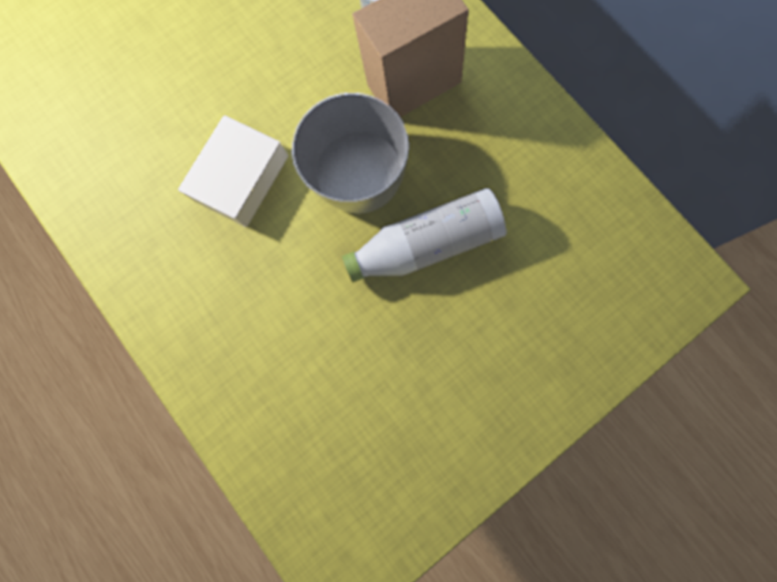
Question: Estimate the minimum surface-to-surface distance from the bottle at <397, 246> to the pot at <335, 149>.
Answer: 2.6 centimetres.

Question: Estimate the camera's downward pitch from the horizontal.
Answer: 80°.

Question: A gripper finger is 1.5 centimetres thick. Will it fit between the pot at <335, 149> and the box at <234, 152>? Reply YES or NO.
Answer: YES.

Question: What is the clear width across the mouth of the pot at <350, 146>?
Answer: 11.2 centimetres.

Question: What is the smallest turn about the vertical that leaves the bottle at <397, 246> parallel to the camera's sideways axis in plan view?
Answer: 21°.

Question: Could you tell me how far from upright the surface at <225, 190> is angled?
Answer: 90°.

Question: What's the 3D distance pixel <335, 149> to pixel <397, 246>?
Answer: 15.1 centimetres.

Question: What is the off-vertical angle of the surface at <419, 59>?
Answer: 0°.

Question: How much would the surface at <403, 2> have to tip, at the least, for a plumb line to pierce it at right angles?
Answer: 0°.

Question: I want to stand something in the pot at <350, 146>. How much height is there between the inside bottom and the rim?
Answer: 7.2 centimetres.

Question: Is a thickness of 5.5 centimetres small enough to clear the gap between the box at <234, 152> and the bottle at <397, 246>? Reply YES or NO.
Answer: YES.

